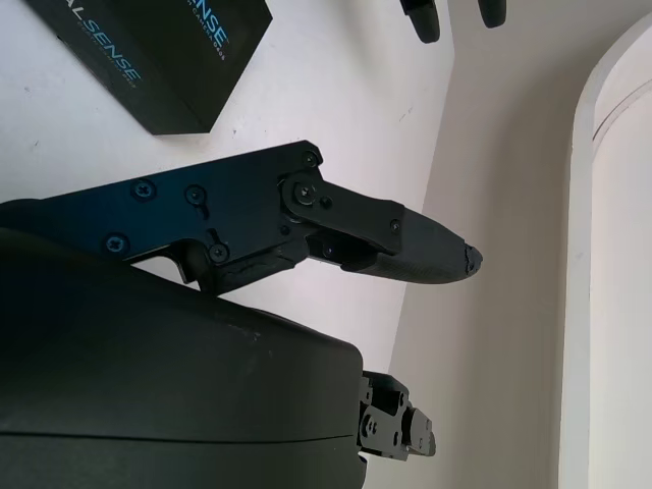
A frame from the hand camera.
Give the depth of pixel [556, 327] relative to the camera. Answer: 77.0cm
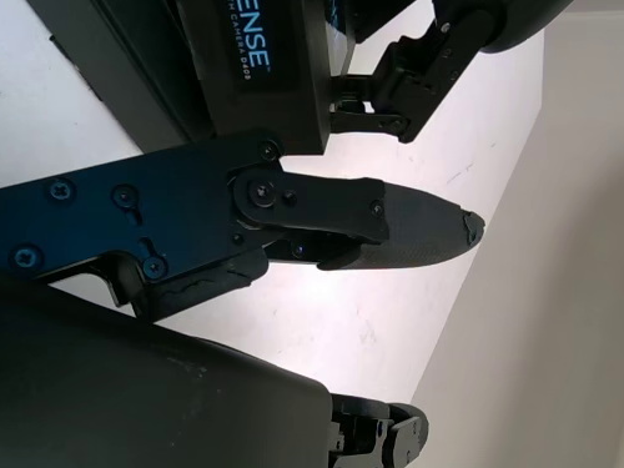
Give the depth of pixel [121, 30] relative to the camera. Answer: 16.6cm
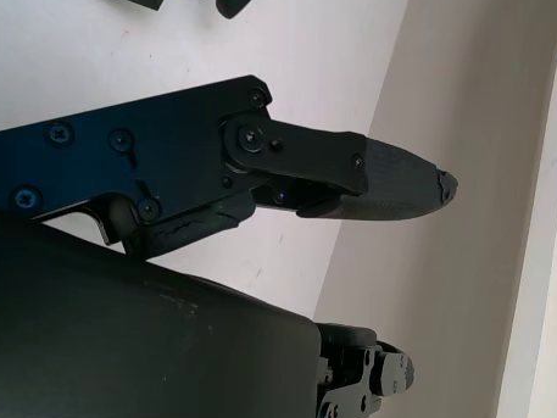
Give the depth of pixel [157, 16] relative to the camera. Answer: 28.5cm
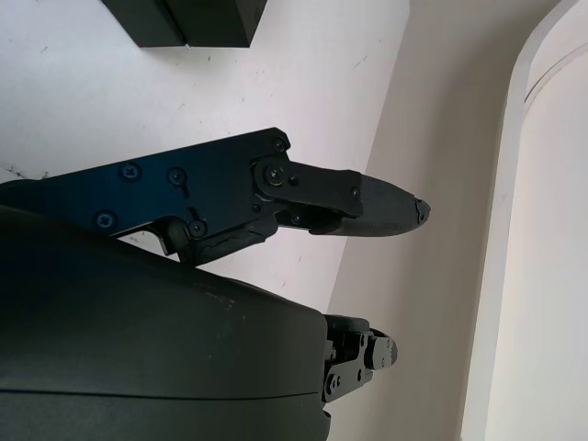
Give the depth of pixel [368, 397] relative to the camera. Answer: 79.2cm
